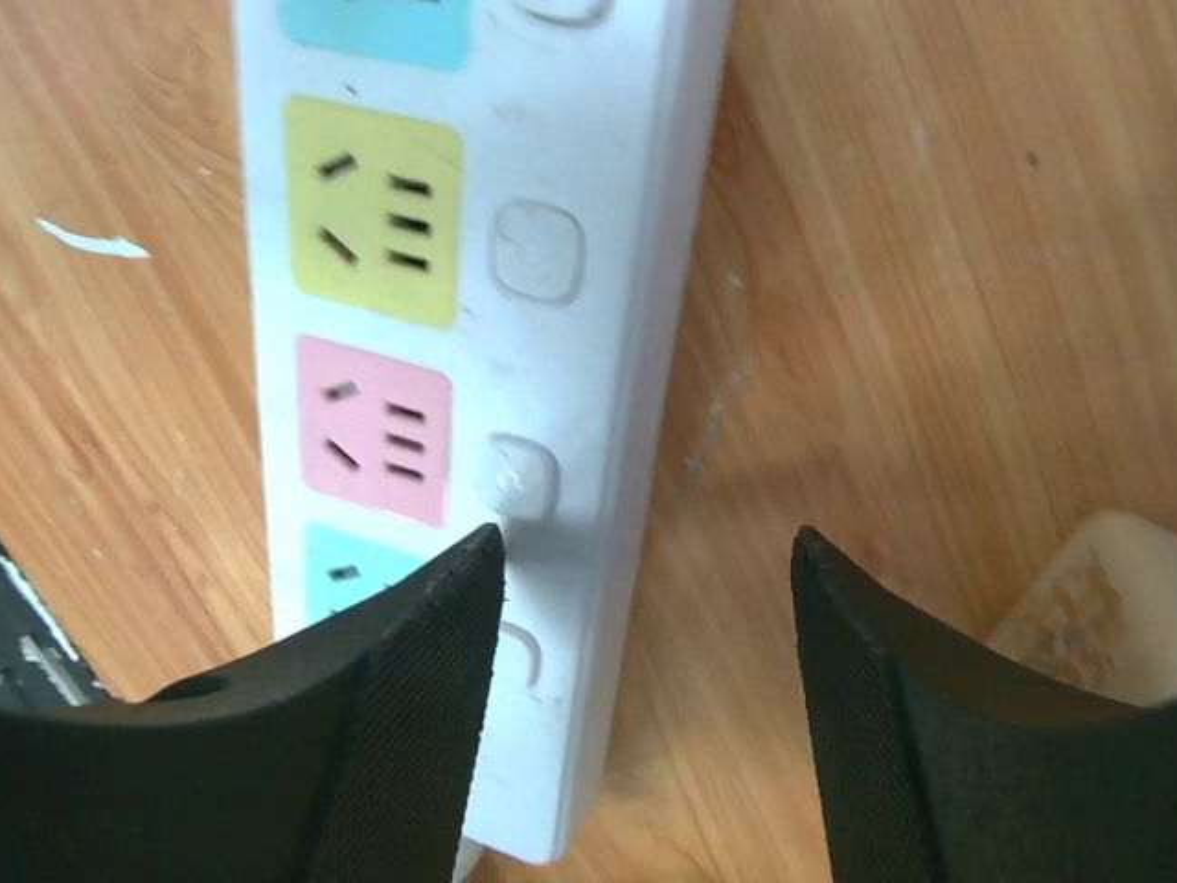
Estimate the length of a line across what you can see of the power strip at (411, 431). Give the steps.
True span ≈ 8.1 cm
Endpoints: (262, 431), (657, 431)
Span in the image = 657 - 262 = 395 px
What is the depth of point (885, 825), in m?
0.080
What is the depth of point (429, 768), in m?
0.102
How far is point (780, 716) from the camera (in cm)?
18.6
